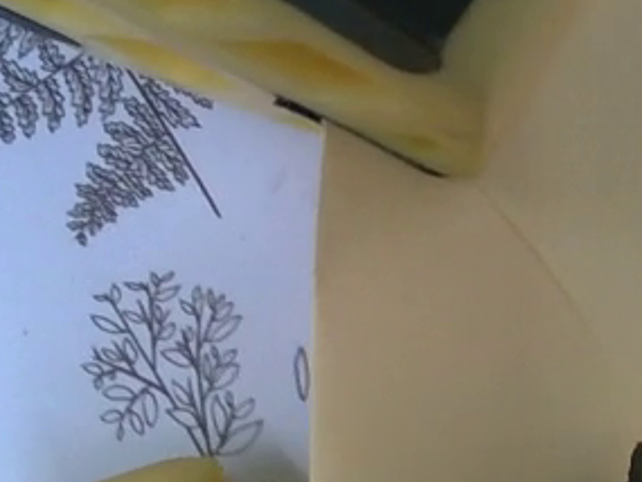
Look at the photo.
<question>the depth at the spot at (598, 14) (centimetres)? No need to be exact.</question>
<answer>11</answer>
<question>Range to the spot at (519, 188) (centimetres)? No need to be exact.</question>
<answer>11</answer>
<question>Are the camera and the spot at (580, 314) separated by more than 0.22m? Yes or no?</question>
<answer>no</answer>
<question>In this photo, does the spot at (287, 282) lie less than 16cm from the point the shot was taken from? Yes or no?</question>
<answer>yes</answer>
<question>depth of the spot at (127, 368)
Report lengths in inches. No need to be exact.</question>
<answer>4</answer>
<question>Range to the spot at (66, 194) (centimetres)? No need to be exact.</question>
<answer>11</answer>
